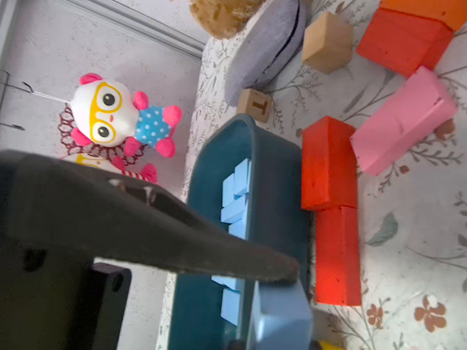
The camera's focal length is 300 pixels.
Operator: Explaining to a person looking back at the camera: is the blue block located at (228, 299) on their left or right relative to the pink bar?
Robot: Right
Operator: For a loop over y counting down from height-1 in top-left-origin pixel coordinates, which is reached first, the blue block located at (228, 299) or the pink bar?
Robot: The blue block
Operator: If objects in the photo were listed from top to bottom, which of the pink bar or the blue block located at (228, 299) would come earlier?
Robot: The pink bar
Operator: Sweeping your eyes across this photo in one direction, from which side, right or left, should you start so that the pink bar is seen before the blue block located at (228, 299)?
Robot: Right
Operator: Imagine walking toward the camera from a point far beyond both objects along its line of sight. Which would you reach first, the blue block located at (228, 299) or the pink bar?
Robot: The blue block
